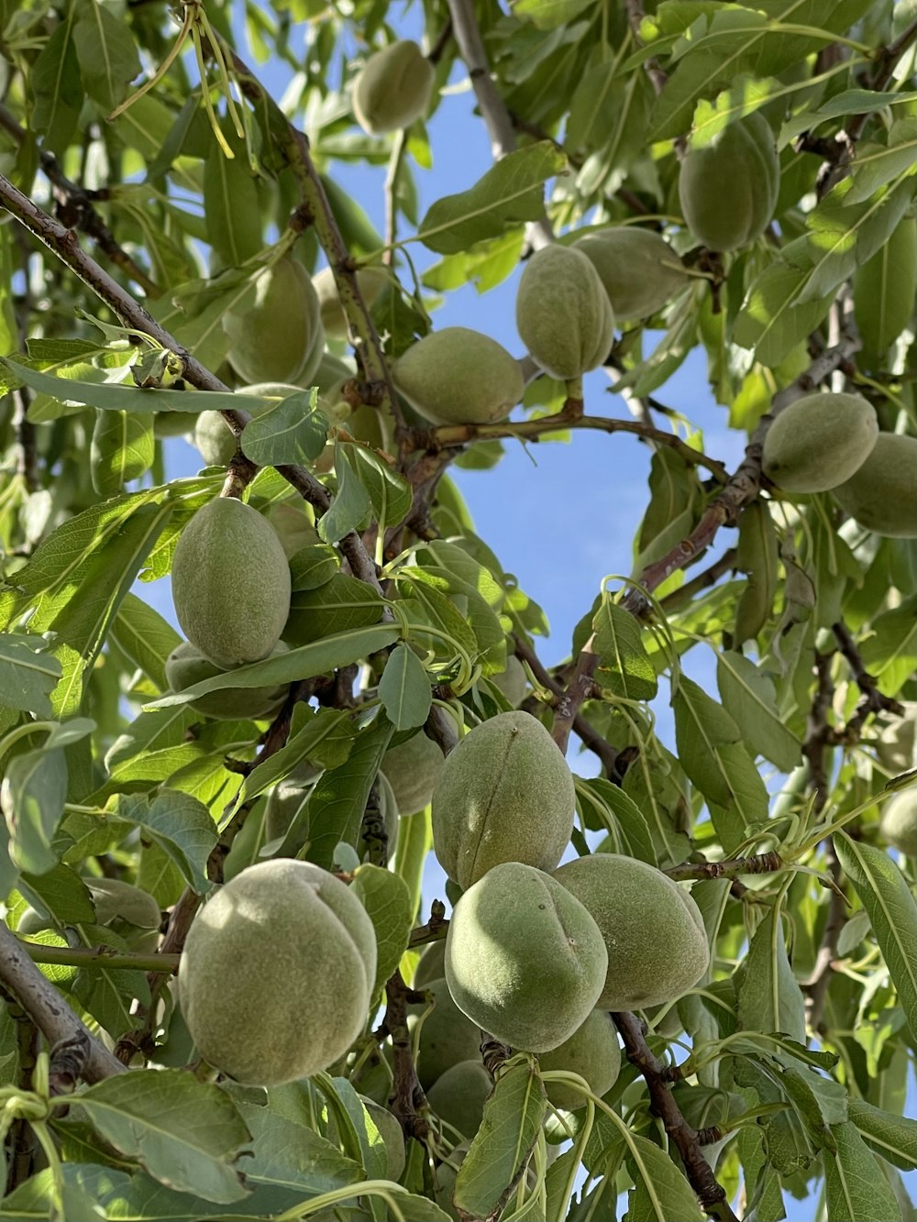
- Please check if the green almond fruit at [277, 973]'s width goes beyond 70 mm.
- No
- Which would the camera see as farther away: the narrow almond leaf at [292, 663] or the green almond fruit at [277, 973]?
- The narrow almond leaf
